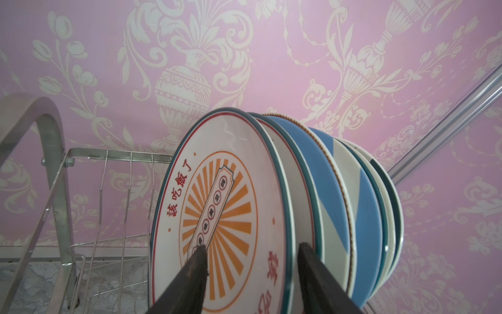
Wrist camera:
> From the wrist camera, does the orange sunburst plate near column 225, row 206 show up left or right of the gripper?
I'd say left.
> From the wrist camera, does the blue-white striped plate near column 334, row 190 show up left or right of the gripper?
I'd say right.
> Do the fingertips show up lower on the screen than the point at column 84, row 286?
No.
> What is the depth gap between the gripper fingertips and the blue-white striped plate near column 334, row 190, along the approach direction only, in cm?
3 cm ahead.
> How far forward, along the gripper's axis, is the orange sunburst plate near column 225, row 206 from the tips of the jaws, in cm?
Around 5 cm to go.
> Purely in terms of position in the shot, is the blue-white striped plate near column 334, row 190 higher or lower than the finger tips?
The blue-white striped plate near column 334, row 190 is higher in the shot.
